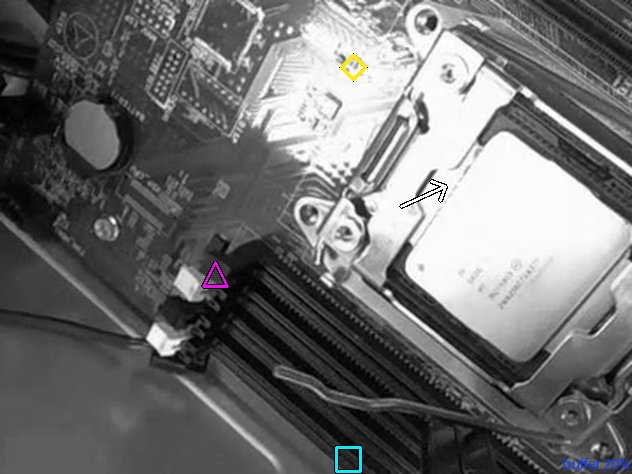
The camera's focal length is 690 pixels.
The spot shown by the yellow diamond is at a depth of 169 millimetres.
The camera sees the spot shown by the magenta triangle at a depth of 178 millimetres.
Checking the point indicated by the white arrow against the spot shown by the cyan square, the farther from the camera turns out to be the spot shown by the cyan square.
